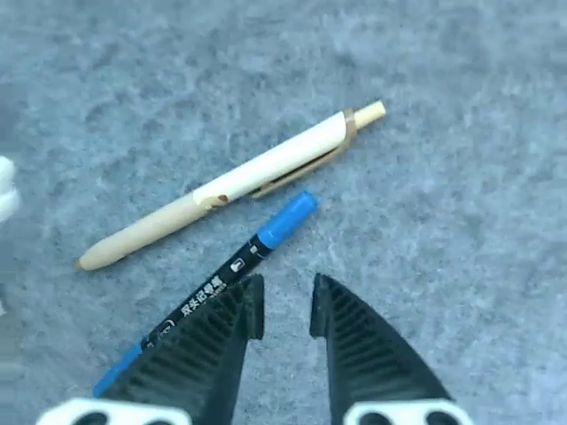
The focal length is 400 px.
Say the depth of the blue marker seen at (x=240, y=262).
Maybe 15.8 centimeters.

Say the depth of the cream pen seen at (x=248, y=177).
Maybe 15.0 centimeters.

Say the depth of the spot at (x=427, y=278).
Maybe 15.7 centimeters.

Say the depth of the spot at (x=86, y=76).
Maybe 16.1 centimeters.

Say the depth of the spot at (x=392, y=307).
Maybe 16.2 centimeters.

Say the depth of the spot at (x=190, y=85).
Maybe 15.5 centimeters.

